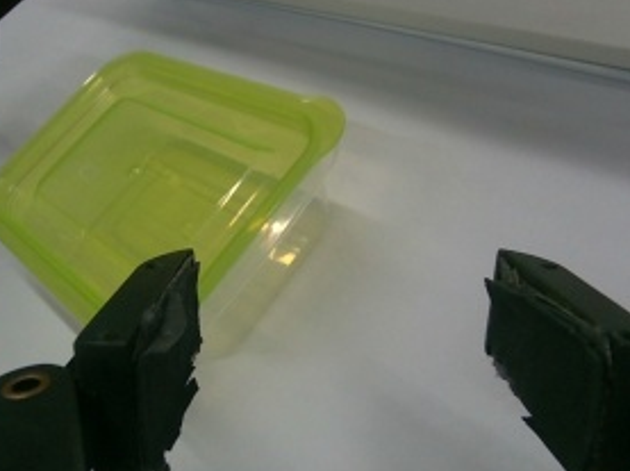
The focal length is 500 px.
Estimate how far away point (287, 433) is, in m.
0.175
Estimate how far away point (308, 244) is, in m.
0.213
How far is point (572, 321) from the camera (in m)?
0.066
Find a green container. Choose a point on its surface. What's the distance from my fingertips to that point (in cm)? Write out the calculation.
Where the fingertips would meet: at (340, 285), depth ~ 11.2 cm
Green container: at (167, 167), depth ~ 20.6 cm
Forward = object depth - fingertip depth = 20.6 - 11.2 = 9.4 cm
Right of the fingertips ~ -6.5 cm
Down from the fingertips ~ -4.4 cm
Distance = sqrt(forward**2 + right**2 + down**2) = sqrt(9.4**2 + (-6.5)**2 + (-4.4)**2) = 12.2 cm
